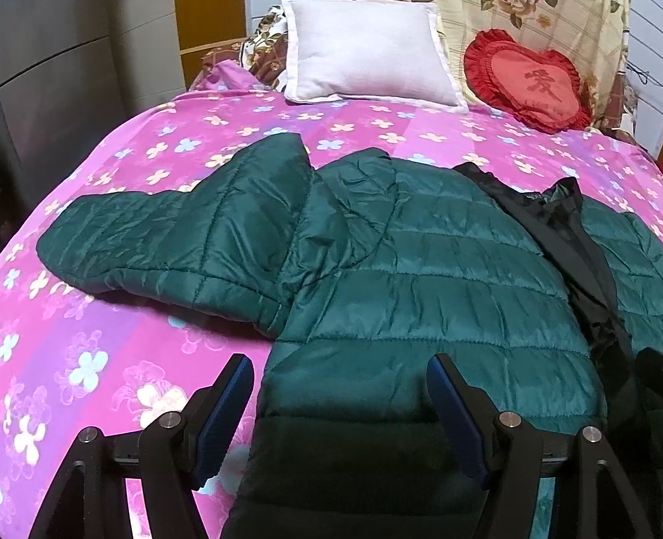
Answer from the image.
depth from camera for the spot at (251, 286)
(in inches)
It's roughly 6.1 in from the lens.
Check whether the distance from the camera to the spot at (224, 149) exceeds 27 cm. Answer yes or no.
yes
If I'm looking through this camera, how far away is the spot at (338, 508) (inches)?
The camera is 4.0 in from the spot at (338, 508).
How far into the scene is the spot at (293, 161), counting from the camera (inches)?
The depth is 8.2 in.
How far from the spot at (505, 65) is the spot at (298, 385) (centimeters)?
Just about 98.7 cm.
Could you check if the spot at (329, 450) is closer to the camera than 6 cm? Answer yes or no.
no
